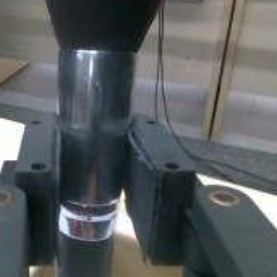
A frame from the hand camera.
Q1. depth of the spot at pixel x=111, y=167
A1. Approx. 0.096 m

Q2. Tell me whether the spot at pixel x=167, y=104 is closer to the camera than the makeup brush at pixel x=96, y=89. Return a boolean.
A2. False

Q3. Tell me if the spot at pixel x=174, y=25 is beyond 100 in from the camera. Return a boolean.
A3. False

